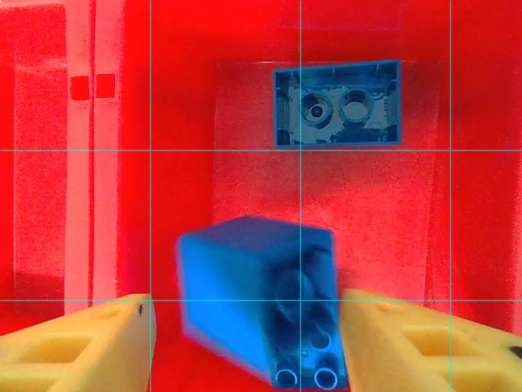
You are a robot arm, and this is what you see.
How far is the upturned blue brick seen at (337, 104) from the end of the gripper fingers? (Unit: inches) The upturned blue brick seen at (337, 104) lies roughly 3.4 in from the fingertips.
